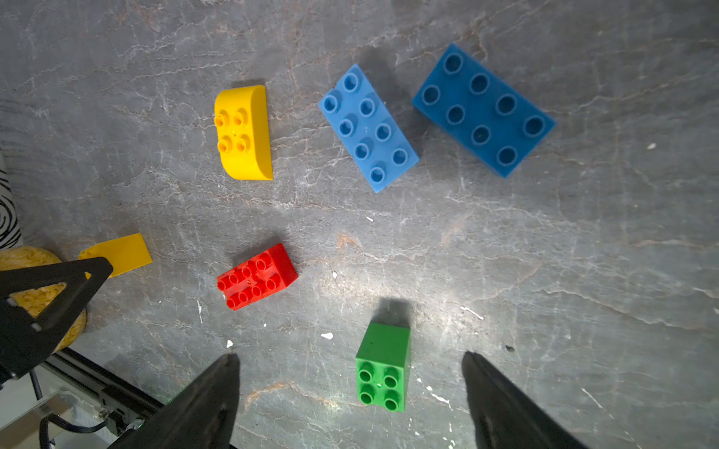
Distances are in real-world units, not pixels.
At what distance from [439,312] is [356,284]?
63 mm

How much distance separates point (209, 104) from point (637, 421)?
1.171 ft

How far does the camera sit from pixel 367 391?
0.16 metres

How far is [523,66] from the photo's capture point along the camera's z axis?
5.26 inches

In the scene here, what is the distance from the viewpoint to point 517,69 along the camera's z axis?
0.442ft

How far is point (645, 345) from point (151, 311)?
427 millimetres

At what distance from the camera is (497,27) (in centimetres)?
13.4

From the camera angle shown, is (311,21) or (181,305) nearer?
(311,21)

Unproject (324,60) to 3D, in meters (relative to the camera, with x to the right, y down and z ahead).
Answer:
(-0.018, -0.101, 0.166)

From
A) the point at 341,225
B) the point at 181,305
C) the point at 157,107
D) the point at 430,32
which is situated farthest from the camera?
the point at 181,305

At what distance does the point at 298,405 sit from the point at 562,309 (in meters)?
0.23

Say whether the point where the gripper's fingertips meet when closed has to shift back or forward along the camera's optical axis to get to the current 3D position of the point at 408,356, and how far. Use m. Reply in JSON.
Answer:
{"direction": "forward", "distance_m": 0.080}

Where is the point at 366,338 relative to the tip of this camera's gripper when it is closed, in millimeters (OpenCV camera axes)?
(9, 26, 86)

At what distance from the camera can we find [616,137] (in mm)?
128

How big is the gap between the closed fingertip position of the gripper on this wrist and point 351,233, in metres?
0.10

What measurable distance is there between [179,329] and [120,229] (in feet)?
0.40

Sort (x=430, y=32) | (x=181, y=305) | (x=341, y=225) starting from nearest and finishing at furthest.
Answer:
1. (x=430, y=32)
2. (x=341, y=225)
3. (x=181, y=305)

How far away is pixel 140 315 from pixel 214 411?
0.31 metres

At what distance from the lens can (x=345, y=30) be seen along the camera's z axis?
0.16 metres

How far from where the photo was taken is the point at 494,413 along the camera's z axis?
77mm

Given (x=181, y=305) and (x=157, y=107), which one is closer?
(x=157, y=107)

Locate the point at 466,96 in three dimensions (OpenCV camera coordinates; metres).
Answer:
(0.058, -0.061, 0.129)

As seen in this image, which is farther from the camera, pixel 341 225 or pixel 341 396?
pixel 341 396

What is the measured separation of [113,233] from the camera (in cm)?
28.2

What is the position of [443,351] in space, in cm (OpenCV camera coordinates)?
(6.7, 8.8, 18.5)

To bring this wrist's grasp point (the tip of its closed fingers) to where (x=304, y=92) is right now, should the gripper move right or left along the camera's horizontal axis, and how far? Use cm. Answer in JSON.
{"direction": "left", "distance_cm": 3.4}

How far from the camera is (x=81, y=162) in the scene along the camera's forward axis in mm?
273
